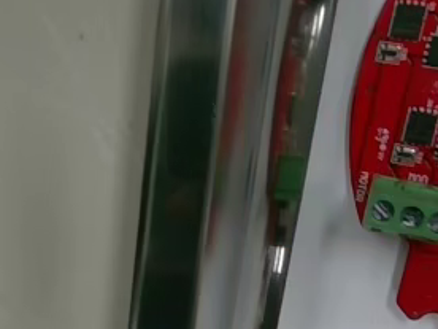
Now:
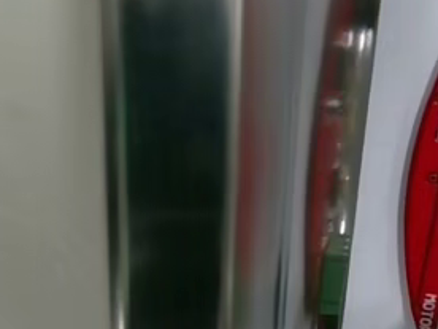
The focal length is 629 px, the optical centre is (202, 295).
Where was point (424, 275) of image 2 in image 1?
[361, 158]
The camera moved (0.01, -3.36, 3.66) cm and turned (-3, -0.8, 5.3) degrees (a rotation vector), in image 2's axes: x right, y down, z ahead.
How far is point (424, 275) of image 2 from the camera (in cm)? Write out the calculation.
Match in image 1: (361, 158)
Lens distortion: small
Corrected for the turn = (361, 158) rotated by (3, 0.8, -5.3) degrees = (357, 108)
Shift in y = 108 - 275 = -167 px
Pixels from centre = 108 - 295 = -187 px
Depth = (focal length · move down - pixels from centre · move ahead) / shift = (629 · (-3.36) - (-187) · 3.66) / (-167) = (-2113.44 - (-684.42)) / (-167) = -1429.02 / (-167) = 8.6 cm
